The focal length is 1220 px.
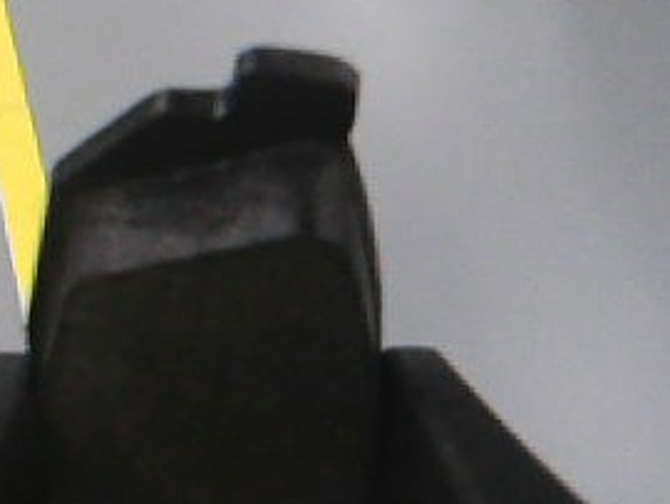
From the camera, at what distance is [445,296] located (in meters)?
1.369

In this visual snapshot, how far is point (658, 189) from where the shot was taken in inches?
59.74

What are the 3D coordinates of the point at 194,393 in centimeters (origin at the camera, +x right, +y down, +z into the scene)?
(-1.6, 1.6, 13.9)

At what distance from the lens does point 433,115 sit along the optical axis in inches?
59.81

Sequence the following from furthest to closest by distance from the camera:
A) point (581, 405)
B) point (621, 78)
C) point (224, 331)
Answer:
point (621, 78) → point (581, 405) → point (224, 331)

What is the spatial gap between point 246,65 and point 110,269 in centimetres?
2.8

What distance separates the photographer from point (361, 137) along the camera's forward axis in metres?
1.468

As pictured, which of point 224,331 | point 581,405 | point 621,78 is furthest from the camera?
point 621,78

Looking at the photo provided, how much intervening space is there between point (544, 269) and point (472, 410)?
1298 millimetres

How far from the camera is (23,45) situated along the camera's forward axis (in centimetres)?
145.0

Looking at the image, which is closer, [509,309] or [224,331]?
[224,331]

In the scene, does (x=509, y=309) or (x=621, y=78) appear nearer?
(x=509, y=309)

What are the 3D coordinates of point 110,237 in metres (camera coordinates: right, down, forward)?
(-0.024, -0.001, 0.132)

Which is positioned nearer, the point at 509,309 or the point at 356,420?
the point at 356,420

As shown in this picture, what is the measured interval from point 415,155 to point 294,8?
27.1cm

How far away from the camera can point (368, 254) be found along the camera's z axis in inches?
5.42

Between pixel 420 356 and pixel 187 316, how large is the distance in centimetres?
3.2

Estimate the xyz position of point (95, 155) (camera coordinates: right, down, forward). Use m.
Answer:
(-0.028, -0.011, 0.138)

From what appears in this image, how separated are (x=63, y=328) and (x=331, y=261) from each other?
0.100 ft

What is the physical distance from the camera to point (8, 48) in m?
1.439

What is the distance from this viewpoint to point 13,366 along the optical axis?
0.146 m

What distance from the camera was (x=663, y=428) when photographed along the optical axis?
133.0cm

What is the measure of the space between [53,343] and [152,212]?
18mm
